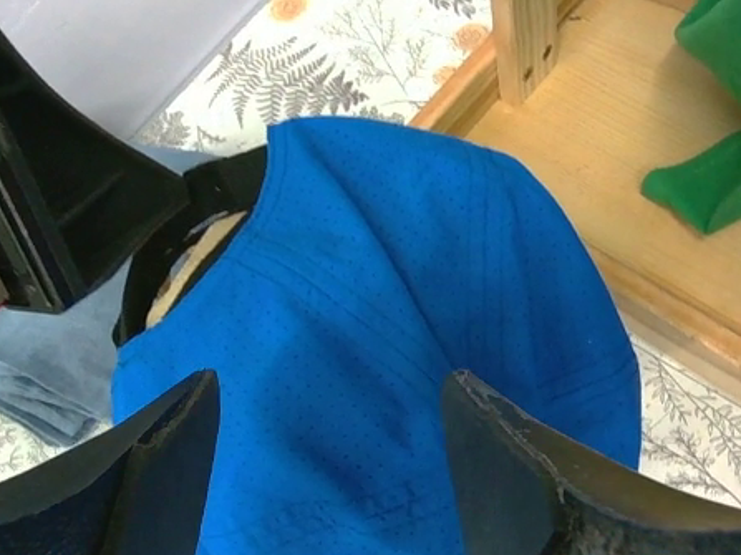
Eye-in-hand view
Looking at the image, how far left or right of the fingertips is the blue cloth @ (401, 257)?
0.9 inches to the right
Estimate how far from the lens the blue cloth @ (401, 257) is.
8.0 inches
